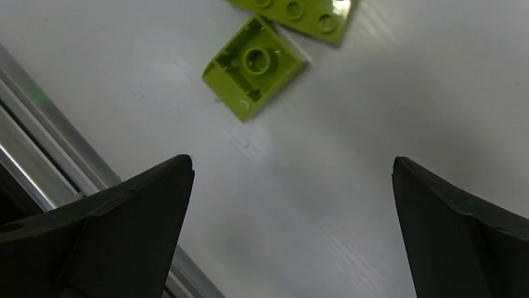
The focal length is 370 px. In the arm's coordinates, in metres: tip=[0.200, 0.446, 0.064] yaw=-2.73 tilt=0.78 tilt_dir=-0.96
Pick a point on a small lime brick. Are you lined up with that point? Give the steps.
Small lime brick: pixel (255, 67)
Where the gripper would land if lowered straight down: (312, 143)
Offset right in the image ≈ -0.026 m
Offset up in the image ≈ 0.040 m
Image right, in the arm's axes = (cos(yaw), sin(yaw)) = (cos(-2.73), sin(-2.73)) = (-0.916, -0.400)
Image up, in the arm's axes = (-sin(yaw), cos(yaw)) = (0.400, -0.916)
Move = offset right · image right + offset up · image up = -0.026 · (-0.916, -0.400) + 0.040 · (0.400, -0.916) = (0.040, -0.026) m
Target = tip + move = (0.200, 0.446) + (0.040, -0.026) = (0.240, 0.420) m
Distance to move = √(0.040² + (-0.026)²) = 0.048 m
Lined up (within 0.02 m)? 0.048 ≥ 0.02, so no
